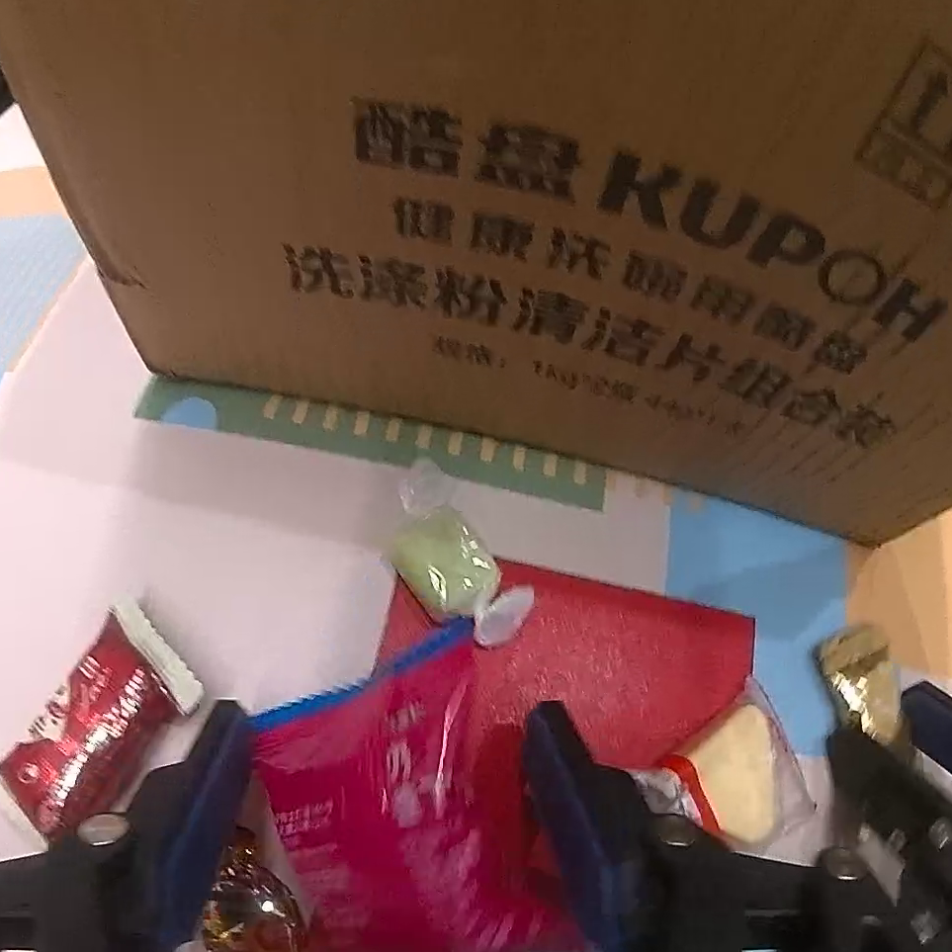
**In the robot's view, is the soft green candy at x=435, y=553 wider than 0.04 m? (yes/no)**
No

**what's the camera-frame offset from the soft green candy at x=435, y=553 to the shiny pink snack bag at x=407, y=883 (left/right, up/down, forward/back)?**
Left 0.007 m, down 0.059 m, back 0.040 m

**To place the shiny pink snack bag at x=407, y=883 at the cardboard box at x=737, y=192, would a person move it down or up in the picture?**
Up

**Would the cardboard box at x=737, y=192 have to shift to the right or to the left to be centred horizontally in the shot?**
Left

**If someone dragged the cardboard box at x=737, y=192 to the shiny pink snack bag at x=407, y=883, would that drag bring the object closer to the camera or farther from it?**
Farther

